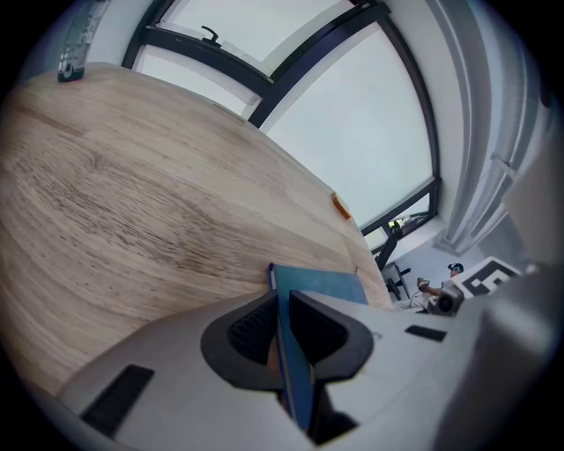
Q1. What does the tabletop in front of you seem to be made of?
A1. Wood or wood-look laminate

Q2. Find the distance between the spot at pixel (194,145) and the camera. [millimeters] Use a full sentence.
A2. The spot at pixel (194,145) sits 146 mm from the camera.

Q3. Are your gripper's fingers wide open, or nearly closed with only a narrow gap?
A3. Nearly closed, with a narrow gap

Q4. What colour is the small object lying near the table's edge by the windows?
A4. Orange

